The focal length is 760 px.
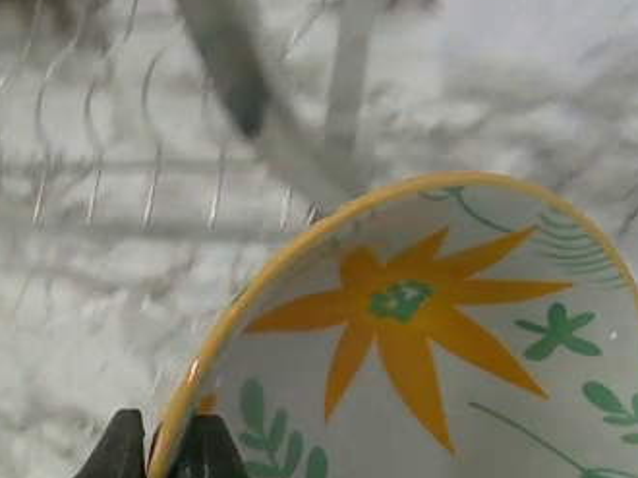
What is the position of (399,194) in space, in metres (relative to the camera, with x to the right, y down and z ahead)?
(0.014, -0.008, 0.143)

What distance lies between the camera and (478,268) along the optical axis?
170 millimetres

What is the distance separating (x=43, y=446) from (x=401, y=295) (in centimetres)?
31.7

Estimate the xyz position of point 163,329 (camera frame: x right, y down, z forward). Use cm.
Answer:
(-8.4, 4.9, 40.4)

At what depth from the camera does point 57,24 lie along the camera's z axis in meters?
0.51

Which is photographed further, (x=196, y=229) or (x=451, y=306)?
(x=196, y=229)

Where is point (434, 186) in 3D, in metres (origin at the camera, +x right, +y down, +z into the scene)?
(0.021, -0.009, 0.147)

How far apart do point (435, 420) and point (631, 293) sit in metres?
0.05

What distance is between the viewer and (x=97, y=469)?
0.333ft

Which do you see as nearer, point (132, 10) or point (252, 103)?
point (252, 103)

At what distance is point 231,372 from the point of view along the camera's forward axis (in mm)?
146

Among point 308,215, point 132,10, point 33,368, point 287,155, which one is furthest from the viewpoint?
point 132,10

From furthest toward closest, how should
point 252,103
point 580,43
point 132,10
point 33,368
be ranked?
point 132,10, point 33,368, point 580,43, point 252,103

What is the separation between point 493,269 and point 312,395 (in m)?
0.05

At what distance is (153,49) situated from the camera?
1.528 feet

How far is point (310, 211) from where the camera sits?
389mm

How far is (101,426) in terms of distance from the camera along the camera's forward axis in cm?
40.1

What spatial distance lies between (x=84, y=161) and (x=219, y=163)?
0.10 metres

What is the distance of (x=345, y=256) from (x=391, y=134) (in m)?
0.24

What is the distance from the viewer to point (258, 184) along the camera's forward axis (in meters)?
0.41

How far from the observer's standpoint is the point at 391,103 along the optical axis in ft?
1.28

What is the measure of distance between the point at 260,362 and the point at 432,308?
45 millimetres

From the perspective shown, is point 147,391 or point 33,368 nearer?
point 147,391
